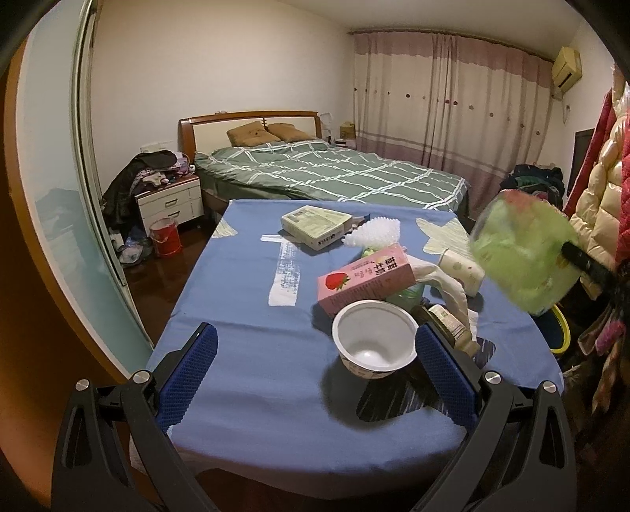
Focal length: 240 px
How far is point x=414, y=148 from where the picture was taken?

111.7 in.

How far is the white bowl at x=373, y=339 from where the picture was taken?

10.9 in.

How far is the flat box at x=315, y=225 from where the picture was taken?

18.6 in.

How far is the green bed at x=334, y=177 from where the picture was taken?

61.9 in.

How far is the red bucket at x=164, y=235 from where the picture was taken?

63.7 in.

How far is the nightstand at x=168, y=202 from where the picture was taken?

66.9 in.

